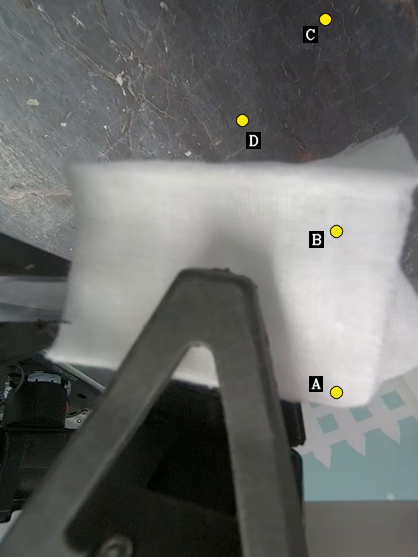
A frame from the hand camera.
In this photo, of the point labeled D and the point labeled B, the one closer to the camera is the point labeled B.
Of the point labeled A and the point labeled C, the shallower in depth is the point labeled A.
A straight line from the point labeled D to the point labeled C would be 79 mm long.
